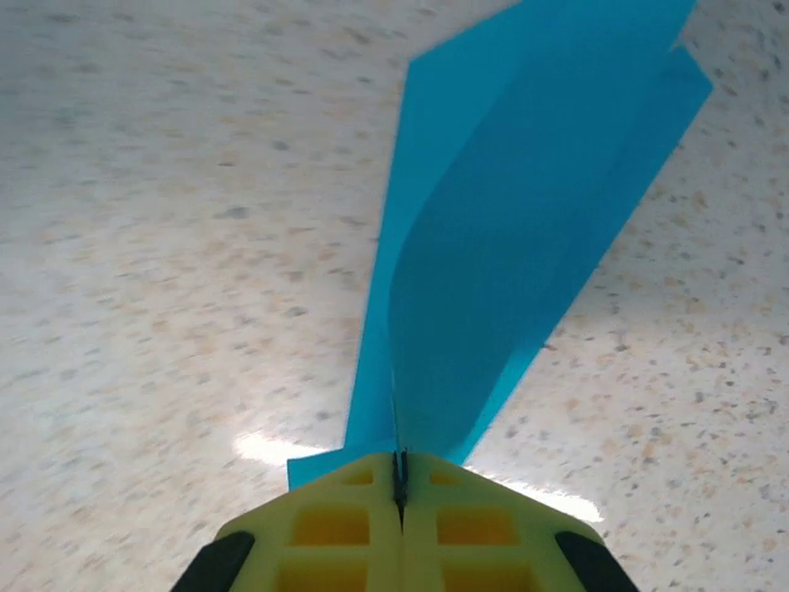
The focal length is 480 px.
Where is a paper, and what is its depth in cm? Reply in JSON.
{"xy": [544, 117], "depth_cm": 13.4}
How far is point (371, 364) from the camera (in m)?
0.158
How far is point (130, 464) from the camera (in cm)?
18.6
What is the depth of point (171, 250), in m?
0.168
